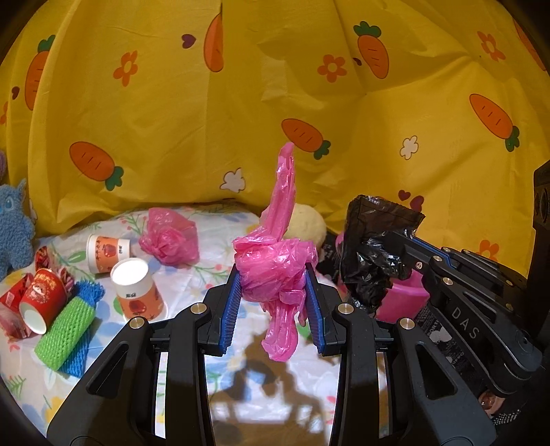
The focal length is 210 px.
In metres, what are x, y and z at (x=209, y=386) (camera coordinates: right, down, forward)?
(-0.070, 0.186, 0.168)

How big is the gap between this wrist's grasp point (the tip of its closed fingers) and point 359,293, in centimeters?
8.5

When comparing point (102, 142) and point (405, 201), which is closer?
point (102, 142)

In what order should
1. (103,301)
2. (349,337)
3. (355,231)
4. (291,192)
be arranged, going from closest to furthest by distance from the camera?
(349,337), (291,192), (355,231), (103,301)

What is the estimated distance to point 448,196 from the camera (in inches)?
15.29

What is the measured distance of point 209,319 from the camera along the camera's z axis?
73mm

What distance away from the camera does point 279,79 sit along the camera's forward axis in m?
0.459

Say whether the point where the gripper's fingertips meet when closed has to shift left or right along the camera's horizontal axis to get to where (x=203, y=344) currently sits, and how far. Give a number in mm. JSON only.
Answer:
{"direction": "left", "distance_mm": 24}

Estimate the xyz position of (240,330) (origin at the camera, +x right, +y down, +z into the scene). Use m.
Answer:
(-0.042, 0.150, 0.250)

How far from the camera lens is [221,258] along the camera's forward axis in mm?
373

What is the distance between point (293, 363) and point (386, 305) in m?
0.168

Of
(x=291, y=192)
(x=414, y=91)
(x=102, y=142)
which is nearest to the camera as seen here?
(x=291, y=192)

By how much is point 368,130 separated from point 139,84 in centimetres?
61.6

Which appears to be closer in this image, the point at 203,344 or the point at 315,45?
the point at 203,344

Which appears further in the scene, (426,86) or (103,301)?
(426,86)

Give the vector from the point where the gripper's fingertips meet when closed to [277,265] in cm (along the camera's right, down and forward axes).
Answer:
(0.3, -1.2, -2.7)

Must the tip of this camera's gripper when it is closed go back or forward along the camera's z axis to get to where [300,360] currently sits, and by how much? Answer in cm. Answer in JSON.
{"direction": "forward", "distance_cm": 8.7}

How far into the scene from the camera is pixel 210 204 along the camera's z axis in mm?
524

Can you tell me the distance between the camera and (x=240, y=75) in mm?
397

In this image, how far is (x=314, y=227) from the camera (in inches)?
20.37

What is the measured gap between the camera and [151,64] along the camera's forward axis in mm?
270

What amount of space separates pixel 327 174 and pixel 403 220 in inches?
20.70

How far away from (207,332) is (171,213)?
0.311 m

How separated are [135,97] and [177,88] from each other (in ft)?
0.341

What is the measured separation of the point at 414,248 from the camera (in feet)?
0.396

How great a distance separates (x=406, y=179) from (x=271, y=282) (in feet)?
1.709

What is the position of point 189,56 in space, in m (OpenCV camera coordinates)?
(-0.150, -0.294, 0.270)
